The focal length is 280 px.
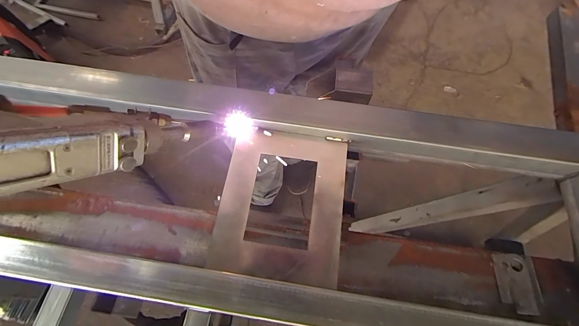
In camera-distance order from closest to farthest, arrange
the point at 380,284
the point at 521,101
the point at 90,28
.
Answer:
the point at 380,284
the point at 521,101
the point at 90,28

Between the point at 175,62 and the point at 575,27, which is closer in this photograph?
the point at 575,27

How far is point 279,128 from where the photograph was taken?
309mm

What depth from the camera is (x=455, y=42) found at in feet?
4.91

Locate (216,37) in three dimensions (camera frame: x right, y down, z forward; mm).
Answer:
(-120, -207, 467)

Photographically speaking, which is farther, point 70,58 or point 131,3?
point 131,3

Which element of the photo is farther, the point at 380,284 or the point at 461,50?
the point at 461,50

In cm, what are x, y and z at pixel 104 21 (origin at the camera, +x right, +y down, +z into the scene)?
(-95.6, -73.2, 147.2)

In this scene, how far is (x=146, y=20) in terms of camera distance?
1.50m

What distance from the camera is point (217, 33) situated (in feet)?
1.52

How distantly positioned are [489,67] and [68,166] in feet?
5.69

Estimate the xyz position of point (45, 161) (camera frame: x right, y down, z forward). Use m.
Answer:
(-0.138, -0.001, 0.161)

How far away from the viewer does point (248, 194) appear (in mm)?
284

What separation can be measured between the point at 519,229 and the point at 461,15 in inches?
54.57

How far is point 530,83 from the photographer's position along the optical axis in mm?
1349

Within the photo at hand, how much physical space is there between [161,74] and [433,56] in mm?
1344

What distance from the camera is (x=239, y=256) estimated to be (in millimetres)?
257

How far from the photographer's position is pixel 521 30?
1.47 metres

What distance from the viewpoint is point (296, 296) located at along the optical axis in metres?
0.23

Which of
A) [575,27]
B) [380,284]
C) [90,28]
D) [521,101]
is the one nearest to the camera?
[380,284]

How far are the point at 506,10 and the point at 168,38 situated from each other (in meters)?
1.80

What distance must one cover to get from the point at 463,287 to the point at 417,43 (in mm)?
1463

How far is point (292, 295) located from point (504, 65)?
168.9 centimetres
